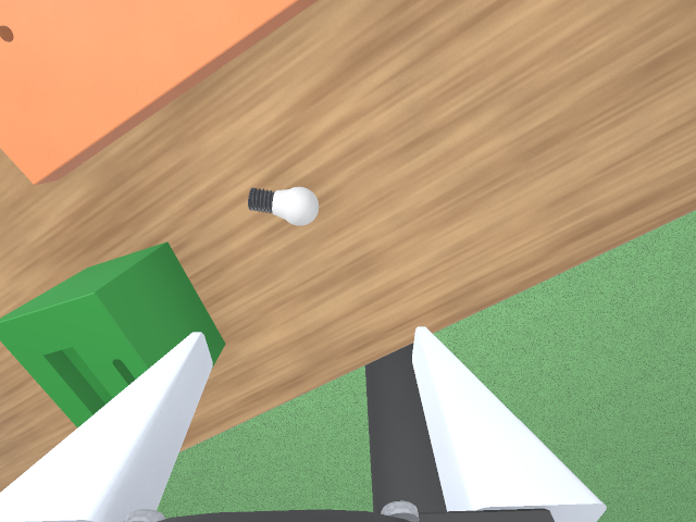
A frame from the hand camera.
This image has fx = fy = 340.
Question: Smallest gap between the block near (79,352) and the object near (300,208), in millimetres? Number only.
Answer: 56

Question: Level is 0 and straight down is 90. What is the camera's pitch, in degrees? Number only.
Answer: 67

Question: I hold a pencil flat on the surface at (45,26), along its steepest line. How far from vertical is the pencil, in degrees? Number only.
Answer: 90

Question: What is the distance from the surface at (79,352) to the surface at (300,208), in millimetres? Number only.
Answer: 116

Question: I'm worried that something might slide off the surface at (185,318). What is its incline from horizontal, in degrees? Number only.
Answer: 90

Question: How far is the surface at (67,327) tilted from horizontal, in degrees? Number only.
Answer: 0

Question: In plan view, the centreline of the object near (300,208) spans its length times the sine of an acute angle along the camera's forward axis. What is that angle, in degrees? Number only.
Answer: 9

